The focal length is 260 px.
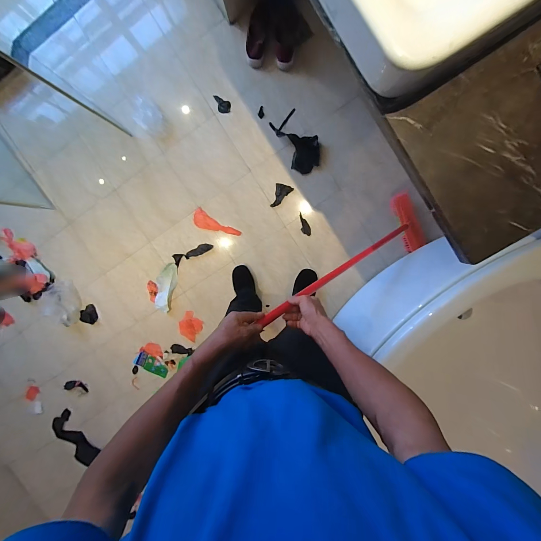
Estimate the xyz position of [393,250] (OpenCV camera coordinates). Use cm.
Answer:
(53.9, -8.7, 112.8)

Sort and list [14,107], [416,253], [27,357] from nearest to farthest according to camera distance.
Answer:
1. [416,253]
2. [14,107]
3. [27,357]

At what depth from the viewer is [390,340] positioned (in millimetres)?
680

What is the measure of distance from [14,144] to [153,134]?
63.7 cm

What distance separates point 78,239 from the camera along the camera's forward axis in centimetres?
123.3

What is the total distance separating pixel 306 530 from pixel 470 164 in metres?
0.53

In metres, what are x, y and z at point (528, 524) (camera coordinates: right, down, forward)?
(0.190, 0.187, 0.190)

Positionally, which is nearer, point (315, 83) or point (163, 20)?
point (315, 83)

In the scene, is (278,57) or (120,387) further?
(120,387)

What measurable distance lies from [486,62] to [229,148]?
0.91 metres

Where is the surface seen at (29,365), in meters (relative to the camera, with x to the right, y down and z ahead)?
(-1.199, 0.471, 1.281)

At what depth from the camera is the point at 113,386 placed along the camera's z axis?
1300mm

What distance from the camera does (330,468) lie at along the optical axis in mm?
211

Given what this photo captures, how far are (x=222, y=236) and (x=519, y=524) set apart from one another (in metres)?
1.15

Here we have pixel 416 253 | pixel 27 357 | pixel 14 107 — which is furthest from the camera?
pixel 27 357

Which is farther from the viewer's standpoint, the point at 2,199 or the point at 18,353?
the point at 18,353

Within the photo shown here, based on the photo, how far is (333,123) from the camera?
3.427ft

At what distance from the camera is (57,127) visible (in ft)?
4.18

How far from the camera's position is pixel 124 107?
3.564ft

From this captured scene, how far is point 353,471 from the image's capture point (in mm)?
215

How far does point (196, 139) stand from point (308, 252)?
703 millimetres

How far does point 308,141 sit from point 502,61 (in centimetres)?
73.5

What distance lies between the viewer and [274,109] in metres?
1.09
